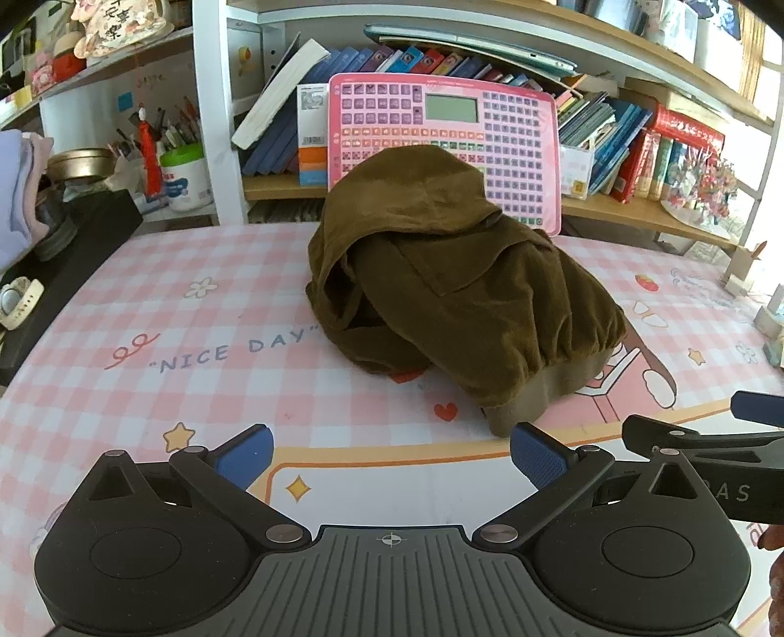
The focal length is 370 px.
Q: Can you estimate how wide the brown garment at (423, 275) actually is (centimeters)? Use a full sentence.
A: The true width of the brown garment at (423, 275) is 14.9 centimeters.
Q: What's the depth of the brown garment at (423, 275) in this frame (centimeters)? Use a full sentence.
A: The camera sees the brown garment at (423, 275) at a depth of 23.1 centimeters.
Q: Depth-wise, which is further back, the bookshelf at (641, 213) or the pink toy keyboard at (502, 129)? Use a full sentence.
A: Comparing the pink toy keyboard at (502, 129) and the bookshelf at (641, 213), the more distant object is the bookshelf.
